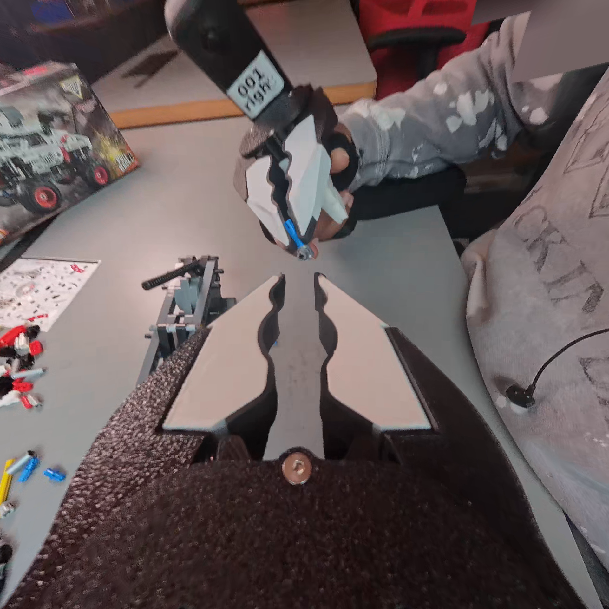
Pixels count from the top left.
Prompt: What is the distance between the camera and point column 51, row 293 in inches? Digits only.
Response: 12.4

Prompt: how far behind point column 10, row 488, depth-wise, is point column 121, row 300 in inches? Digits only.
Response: 3.9

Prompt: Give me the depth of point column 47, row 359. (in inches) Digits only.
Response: 10.3

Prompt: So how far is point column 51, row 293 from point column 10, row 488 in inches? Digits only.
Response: 8.4

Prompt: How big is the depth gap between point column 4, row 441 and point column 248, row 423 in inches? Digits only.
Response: 6.0

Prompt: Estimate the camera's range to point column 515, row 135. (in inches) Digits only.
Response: 12.1

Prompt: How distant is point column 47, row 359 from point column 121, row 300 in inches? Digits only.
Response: 3.4

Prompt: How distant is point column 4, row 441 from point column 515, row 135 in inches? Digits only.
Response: 24.0

